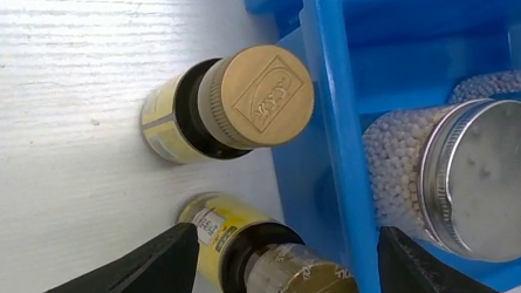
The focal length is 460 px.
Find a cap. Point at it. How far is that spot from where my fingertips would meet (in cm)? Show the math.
Where the fingertips would meet: pixel (284, 235), depth: about 14.9 cm
Cap: pixel (256, 97), depth: about 12.3 cm
Ahead = object depth - fingertip depth = 12.3 - 14.9 = -2.6 cm
Right of the fingertips: about -0.7 cm
Down from the fingertips: about -4.0 cm
Straight-line distance = sqrt(ahead^2 + right^2 + down^2) = sqrt((-2.6)^2 + (-0.7)^2 + (-4.0)^2) = 4.8 cm
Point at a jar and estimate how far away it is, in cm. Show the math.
Pixel: (467, 176)
Edge pixels: (457, 104), (478, 259)
Apparent size = sqrt((478 - 457)^2 + (259 - 104)^2) = 156 px
Real size: about 5.5 cm
Depth = focal length * real size / apparent size = 460 * 5.5 / 156 = 16.2 cm
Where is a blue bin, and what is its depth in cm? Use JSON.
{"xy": [410, 55], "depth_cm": 32.0}
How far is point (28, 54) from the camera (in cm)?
23.1
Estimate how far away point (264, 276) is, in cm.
14.5
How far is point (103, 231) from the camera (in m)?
0.252
